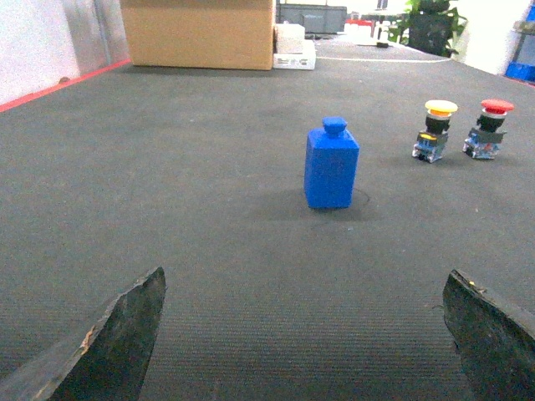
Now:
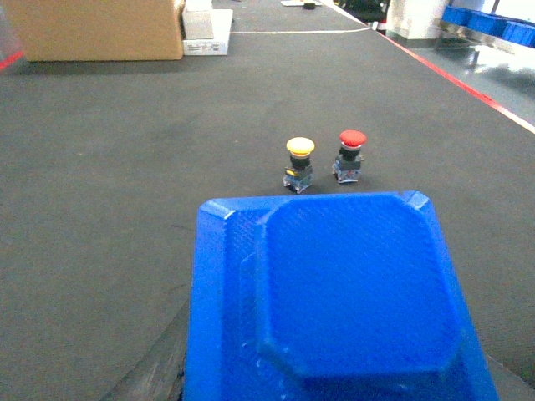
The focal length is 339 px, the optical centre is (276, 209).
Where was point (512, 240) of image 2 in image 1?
out of view
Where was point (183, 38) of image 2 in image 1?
[274, 52]
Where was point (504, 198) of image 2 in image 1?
out of view
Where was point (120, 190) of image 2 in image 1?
[236, 147]
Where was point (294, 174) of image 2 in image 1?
[431, 137]
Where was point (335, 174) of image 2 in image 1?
[469, 148]
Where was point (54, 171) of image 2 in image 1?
[168, 131]
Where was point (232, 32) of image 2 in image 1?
[316, 56]
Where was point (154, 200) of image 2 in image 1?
[273, 157]
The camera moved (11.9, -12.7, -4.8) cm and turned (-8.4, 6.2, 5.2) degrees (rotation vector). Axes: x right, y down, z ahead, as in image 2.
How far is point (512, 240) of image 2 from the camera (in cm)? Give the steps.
Match in image 1: out of view, so can't triangulate
Depth by eye ≈ 45.3 cm
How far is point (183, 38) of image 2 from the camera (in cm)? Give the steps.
Match in image 1: (274, 52)
Lens distortion: small
Without the rotation = (274, 52) rotated by (8.4, -6.2, -5.2) degrees = (217, -12)
Shift in y = -12 − 38 = -50 px
Pixels from centre = -12 − 209 = -221 px
Depth = (focal length × move down − pixels from centre × move ahead) / shift = (339 × (-12.7) − (-221) × (-4.8)) / (-50) = (-4305.3 − 1060.8) / (-50) = -5366.1 / (-50) = 107.3 cm
